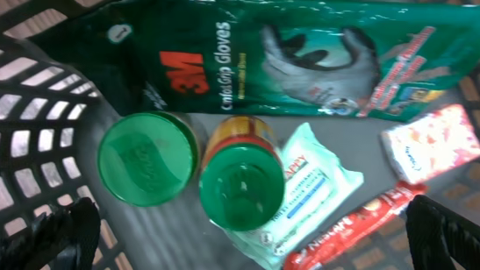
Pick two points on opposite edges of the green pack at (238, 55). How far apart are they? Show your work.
True size ≈ 27.9 cm
Edge pixels: (45, 51), (477, 61)
Apparent size = sqrt((477 - 45)^2 + (61 - 51)^2) = 432 px
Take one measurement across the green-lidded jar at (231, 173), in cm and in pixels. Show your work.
True size ≈ 4.1 cm
Edge pixels: (202, 173), (282, 173)
Apparent size = 282 - 202 = 80 px
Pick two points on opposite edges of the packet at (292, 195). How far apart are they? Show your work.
True size ≈ 12.5 cm
Edge pixels: (241, 250), (332, 153)
Apparent size = sqrt((332 - 241)^2 + (250 - 153)^2) = 133 px
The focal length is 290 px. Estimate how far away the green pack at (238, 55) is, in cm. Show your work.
Depth = focal length * true size / apparent size = 290 * 27.9 / 432 = 18.7 cm
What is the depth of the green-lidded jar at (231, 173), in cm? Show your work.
Depth = focal length * true size / apparent size = 290 * 4.1 / 80 = 14.9 cm
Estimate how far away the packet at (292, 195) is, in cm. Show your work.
Depth = focal length * true size / apparent size = 290 * 12.5 / 133 = 27.3 cm
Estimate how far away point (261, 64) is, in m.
0.203
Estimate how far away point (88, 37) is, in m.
0.166
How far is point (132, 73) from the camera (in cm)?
21.1
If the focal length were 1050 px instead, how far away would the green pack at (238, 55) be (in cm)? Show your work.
Depth = focal length * true size / apparent size = 1050 * 27.9 / 432 = 67.8 cm
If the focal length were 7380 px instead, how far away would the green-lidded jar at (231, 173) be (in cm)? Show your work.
Depth = focal length * true size / apparent size = 7380 * 4.1 / 80 = 378.2 cm
